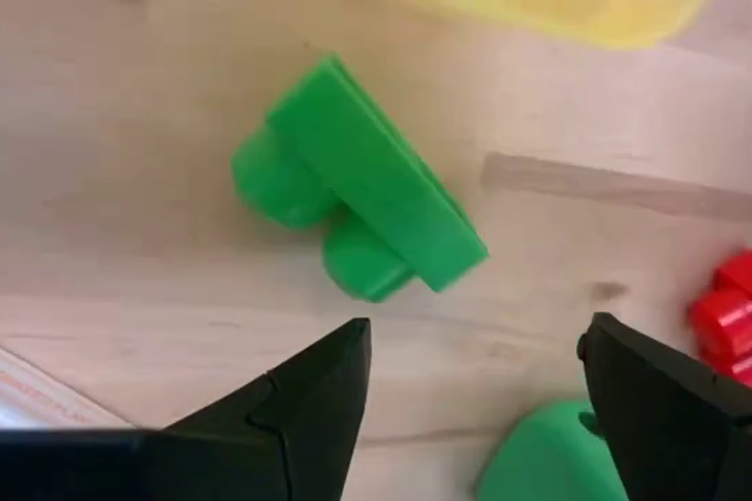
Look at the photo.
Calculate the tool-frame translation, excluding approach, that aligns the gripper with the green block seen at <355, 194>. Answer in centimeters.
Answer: Left by 2.9 cm; up by 3.3 cm.
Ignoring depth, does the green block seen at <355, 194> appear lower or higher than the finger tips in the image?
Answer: Higher.
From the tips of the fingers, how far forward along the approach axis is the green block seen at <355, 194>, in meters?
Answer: Around 0.007 m.
